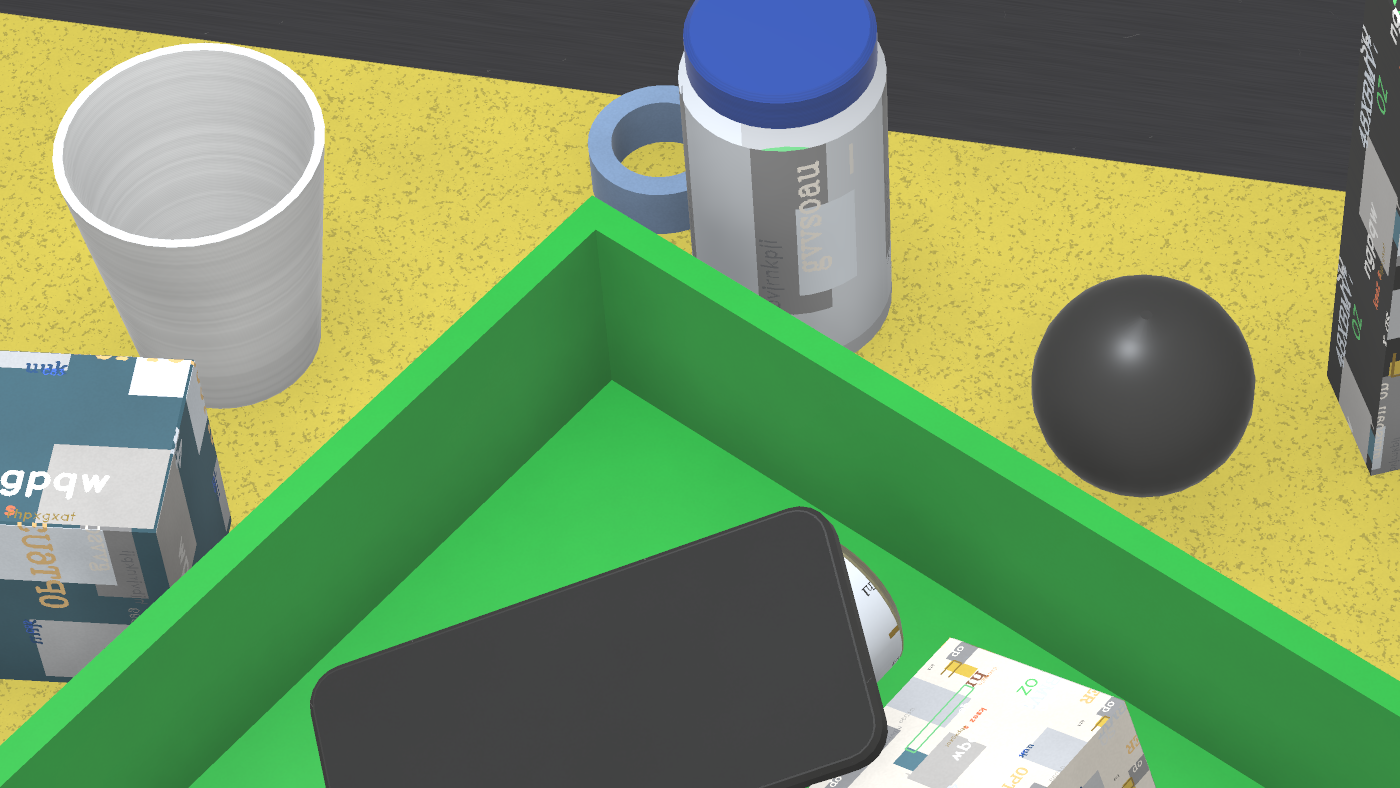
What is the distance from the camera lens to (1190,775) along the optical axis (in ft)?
4.025

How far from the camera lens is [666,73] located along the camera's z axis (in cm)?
245.3

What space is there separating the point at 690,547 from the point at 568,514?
0.478 feet

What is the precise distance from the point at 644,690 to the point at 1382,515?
0.864 ft

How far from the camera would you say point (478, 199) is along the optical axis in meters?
1.381

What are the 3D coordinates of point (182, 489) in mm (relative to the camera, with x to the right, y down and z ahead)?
(-150, 28, 1235)

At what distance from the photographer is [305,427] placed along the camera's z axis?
4.351 ft

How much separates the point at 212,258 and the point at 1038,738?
0.995 feet

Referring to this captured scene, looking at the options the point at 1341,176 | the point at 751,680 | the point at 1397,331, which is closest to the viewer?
the point at 751,680

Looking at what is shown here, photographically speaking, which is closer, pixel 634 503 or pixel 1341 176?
pixel 634 503

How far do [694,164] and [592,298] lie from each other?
0.177 feet

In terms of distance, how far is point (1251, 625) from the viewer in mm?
1171

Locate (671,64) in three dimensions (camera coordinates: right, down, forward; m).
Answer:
(-0.016, -0.190, 2.457)

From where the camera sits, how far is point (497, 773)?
3.780 feet

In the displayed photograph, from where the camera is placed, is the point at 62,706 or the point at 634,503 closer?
the point at 62,706

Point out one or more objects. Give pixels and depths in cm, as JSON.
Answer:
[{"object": "jar", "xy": [791, 156], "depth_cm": 124.4}, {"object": "ball", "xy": [1143, 385], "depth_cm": 124.4}]

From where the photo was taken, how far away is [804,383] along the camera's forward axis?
49.13 inches

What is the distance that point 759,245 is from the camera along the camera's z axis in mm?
1278
